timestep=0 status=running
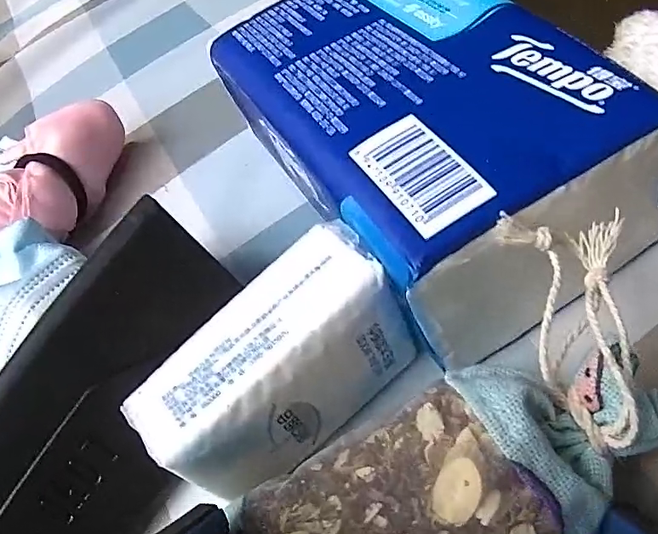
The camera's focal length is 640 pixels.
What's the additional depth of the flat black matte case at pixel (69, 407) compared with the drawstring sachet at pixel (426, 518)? approximately 5.5 centimetres
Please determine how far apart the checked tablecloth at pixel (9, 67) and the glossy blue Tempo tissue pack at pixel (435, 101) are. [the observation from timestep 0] approximately 37.6 centimetres
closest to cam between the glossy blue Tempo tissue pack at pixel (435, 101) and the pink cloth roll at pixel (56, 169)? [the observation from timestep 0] the glossy blue Tempo tissue pack
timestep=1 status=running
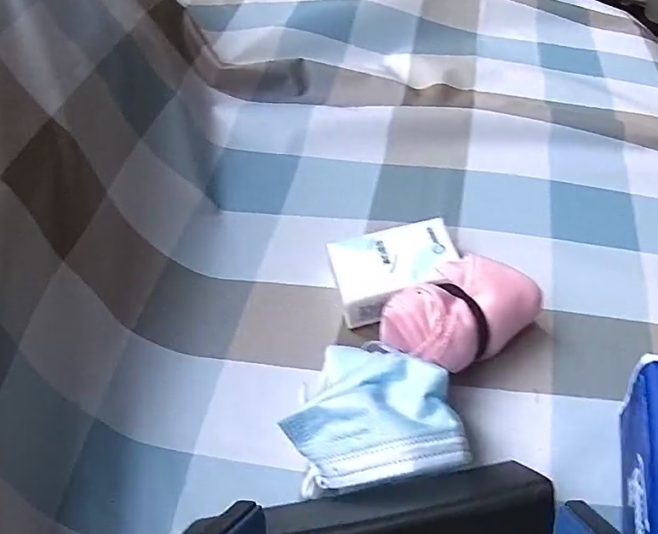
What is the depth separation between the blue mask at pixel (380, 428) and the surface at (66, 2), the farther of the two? approximately 10.5 centimetres
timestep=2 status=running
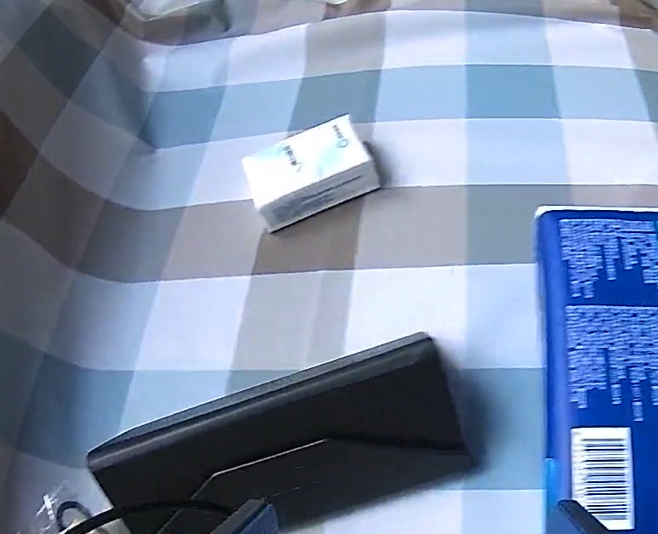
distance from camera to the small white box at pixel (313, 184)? approximately 36.0 centimetres
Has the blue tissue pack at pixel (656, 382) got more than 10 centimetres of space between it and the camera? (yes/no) yes
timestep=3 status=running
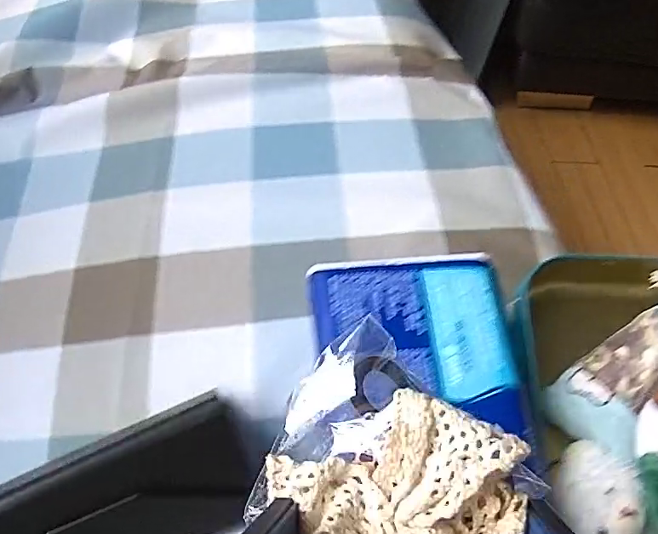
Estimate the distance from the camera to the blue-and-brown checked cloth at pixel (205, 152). approximately 46.3 centimetres
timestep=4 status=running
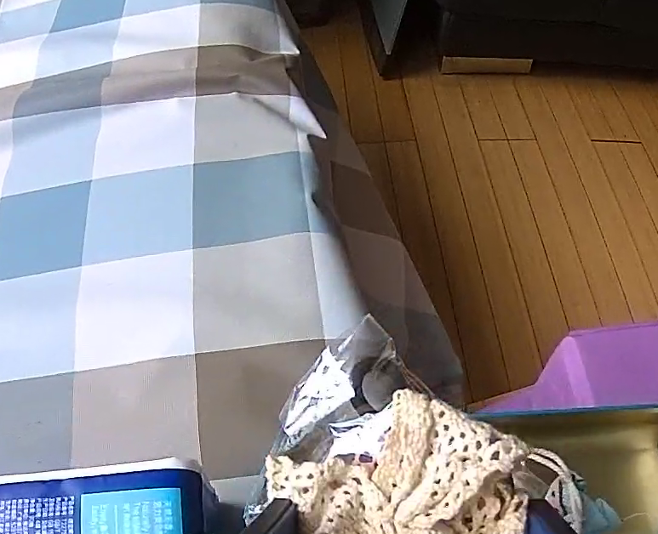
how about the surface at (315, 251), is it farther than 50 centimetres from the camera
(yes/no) no
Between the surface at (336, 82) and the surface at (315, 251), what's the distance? approximately 71.6 centimetres
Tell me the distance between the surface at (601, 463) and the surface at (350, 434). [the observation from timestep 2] approximately 10.1 centimetres
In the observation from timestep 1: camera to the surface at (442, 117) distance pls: approximately 47.3 centimetres
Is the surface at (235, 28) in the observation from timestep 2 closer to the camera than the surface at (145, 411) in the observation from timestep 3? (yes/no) no
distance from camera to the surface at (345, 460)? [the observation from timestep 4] approximately 13.5 centimetres
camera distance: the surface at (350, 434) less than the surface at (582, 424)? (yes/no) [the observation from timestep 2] no
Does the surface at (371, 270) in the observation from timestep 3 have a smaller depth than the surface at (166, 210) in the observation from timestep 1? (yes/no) yes
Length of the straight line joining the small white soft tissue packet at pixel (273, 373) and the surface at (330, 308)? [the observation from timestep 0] approximately 2.0 centimetres
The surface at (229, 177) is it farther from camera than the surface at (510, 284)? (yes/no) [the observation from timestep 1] yes
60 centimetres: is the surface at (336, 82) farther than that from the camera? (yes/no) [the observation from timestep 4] yes
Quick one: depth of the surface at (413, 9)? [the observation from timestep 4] approximately 87.3 centimetres
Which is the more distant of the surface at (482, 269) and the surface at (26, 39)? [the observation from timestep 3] the surface at (26, 39)
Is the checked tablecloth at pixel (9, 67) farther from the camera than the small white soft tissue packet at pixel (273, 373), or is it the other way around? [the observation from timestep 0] the checked tablecloth
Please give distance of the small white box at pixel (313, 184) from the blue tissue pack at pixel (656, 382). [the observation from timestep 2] approximately 21.7 centimetres
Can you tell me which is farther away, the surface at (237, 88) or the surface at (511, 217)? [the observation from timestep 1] the surface at (237, 88)
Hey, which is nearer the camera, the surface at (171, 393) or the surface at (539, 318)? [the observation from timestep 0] the surface at (171, 393)
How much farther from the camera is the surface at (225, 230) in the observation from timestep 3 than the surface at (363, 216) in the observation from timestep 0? 25.8 centimetres
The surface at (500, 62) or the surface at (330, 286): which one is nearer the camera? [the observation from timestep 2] the surface at (330, 286)
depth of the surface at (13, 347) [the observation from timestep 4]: approximately 29.2 centimetres
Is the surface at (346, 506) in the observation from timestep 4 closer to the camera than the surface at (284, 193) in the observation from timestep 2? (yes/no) yes
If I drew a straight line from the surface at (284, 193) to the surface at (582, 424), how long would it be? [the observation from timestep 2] approximately 21.5 centimetres
